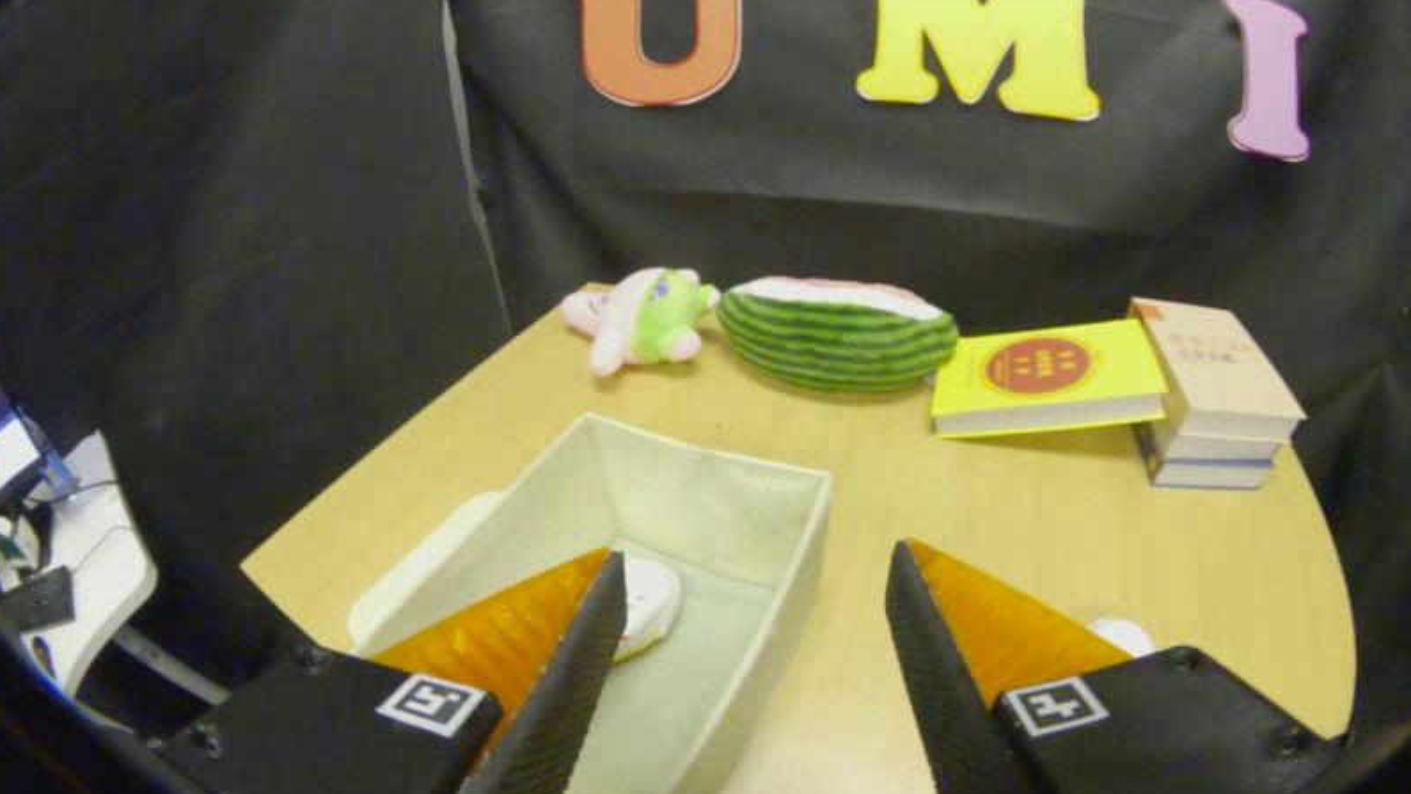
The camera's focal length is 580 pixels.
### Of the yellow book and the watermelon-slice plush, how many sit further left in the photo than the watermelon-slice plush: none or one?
none

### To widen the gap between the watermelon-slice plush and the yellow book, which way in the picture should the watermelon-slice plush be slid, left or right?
left

